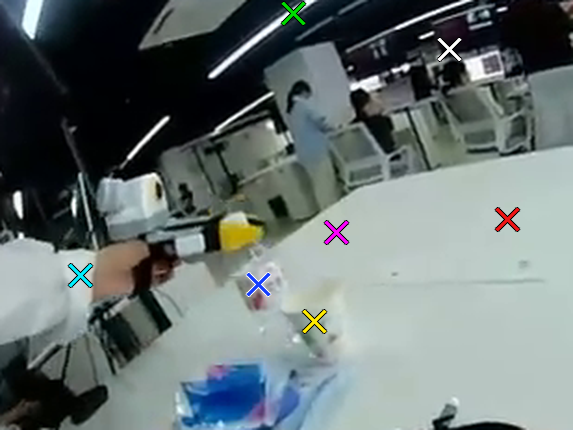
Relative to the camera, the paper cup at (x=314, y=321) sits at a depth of 40.5 centimeters.
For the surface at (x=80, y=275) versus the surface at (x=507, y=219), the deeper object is the surface at (x=507, y=219).
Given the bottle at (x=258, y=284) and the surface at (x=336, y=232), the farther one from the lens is the surface at (x=336, y=232).
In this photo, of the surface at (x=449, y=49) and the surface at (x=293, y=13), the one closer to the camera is the surface at (x=449, y=49).
